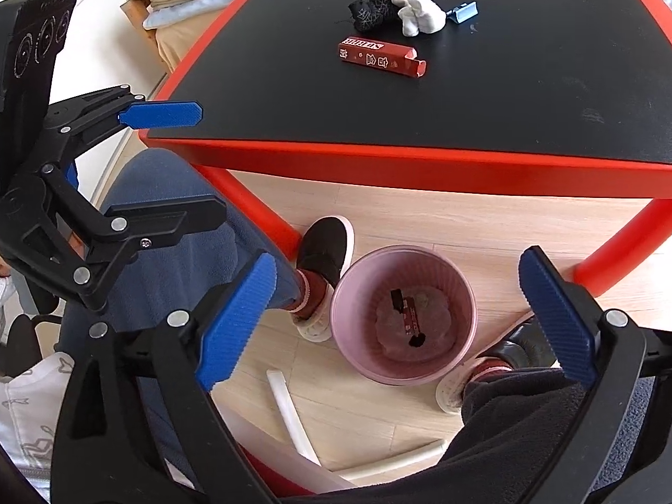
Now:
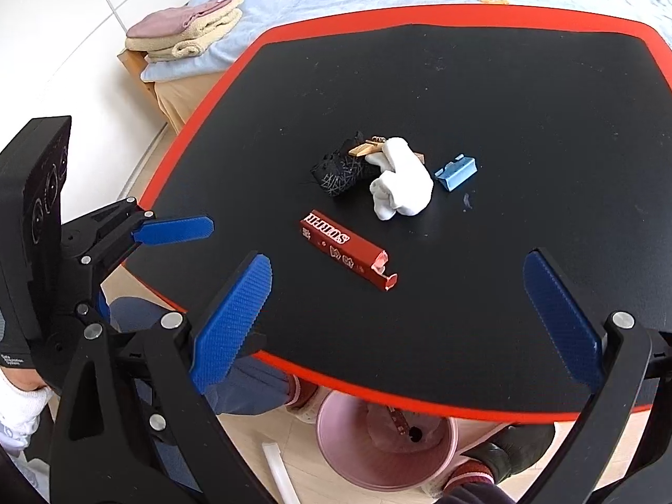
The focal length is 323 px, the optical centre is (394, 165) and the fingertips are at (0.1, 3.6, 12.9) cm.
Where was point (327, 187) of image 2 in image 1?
[362, 18]
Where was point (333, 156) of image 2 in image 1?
[365, 1]
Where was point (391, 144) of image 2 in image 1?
out of view
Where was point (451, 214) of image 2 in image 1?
[462, 37]
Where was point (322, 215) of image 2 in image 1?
[358, 38]
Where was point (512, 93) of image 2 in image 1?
out of view
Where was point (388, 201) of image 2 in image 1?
[414, 17]
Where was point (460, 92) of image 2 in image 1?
out of view
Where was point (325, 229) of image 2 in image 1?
[361, 44]
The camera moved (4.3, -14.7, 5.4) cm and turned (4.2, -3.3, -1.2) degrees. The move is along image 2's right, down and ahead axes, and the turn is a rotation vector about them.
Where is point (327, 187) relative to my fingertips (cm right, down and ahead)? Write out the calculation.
Same point in image 1: (362, 18)
Lens distortion: too large to triangulate
Depth by eye ≈ 26.5 cm
Right of the camera = (x - centre x) · depth / focal length = (327 - 394) · 26.5 / 323 = -5.5 cm
Down from the camera = (y - centre y) · depth / focal length = (187 - 165) · 26.5 / 323 = 1.8 cm
Offset = (right, down, depth) - fingertips = (-5.5, 1.8, 26.5) - (0.1, 3.6, 12.9) = (-5.6, -1.8, 13.6) cm
Between the fingers? no
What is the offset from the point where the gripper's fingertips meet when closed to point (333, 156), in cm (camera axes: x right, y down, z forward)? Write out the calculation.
Same point in image 1: (365, 1)
Lens distortion: too large to triangulate
Depth by eye ≈ 27.5 cm
Right of the camera = (x - centre x) · depth / focal length = (333 - 394) · 27.5 / 323 = -5.2 cm
Down from the camera = (y - centre y) · depth / focal length = (156 - 165) · 27.5 / 323 = -0.8 cm
Offset = (right, down, depth) - fingertips = (-5.2, -0.8, 27.5) - (0.1, 3.6, 12.9) = (-5.3, -4.4, 14.6) cm
Between the fingers? no
